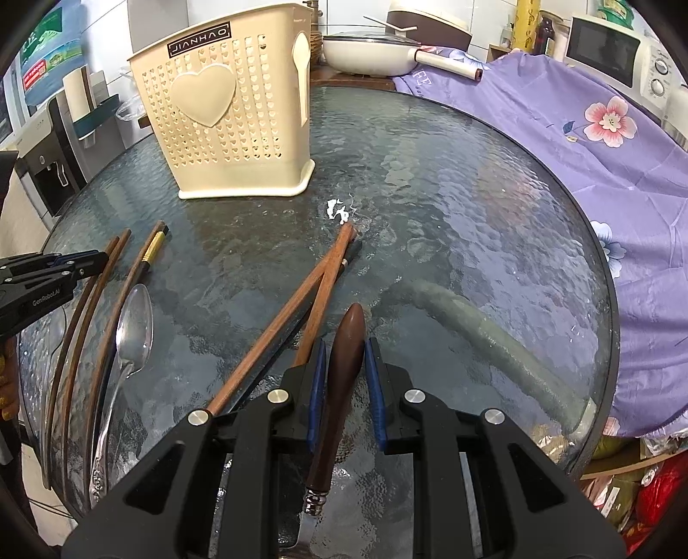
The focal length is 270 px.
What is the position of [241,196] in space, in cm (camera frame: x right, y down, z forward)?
(-9.2, -7.3, 21.7)

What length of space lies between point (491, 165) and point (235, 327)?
0.32 metres

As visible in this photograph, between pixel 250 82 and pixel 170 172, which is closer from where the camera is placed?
pixel 250 82

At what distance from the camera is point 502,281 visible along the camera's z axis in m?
0.16

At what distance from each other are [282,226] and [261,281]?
1.99 inches

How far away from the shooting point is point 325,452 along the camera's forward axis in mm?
94

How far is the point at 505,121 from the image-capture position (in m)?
0.45

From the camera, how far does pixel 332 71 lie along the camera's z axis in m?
0.63

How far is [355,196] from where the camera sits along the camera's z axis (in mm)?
215

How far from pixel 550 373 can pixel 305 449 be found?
15.2cm

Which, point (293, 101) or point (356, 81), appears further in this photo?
point (356, 81)

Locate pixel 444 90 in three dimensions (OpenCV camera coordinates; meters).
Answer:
(0.258, -0.477, 0.516)

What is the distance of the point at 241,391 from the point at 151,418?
62 millimetres

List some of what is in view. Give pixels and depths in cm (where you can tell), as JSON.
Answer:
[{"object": "cream perforated utensil holder", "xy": [224, 125], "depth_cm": 16.0}, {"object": "dark wood-handled utensil", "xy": [346, 344], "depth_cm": 11.9}, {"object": "microwave", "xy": [610, 51]}, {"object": "purple flowered cloth", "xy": [580, 142]}, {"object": "white pan", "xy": [366, 51], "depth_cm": 48.8}]

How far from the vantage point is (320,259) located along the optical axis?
17.2 centimetres

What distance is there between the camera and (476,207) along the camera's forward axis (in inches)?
8.32

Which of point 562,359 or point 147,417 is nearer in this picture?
point 147,417

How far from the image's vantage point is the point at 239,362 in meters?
0.13
